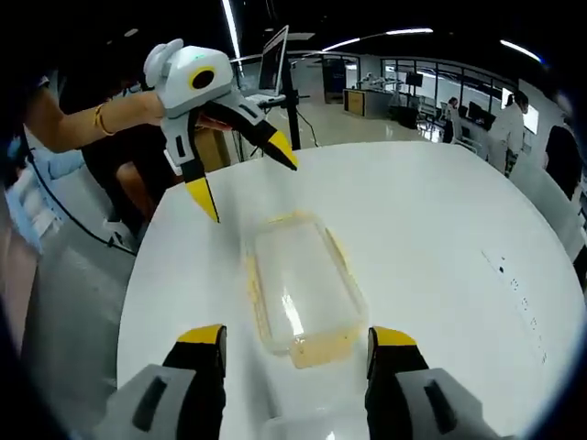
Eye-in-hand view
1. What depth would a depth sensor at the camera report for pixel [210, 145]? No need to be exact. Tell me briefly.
Close to 141 cm.
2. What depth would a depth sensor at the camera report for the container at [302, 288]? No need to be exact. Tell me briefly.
Close to 21 cm.
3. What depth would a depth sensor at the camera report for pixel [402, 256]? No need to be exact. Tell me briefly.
Close to 22 cm.
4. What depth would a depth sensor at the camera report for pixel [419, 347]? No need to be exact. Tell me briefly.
Close to 14 cm.
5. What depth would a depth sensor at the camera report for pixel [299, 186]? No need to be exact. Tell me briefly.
Close to 35 cm.
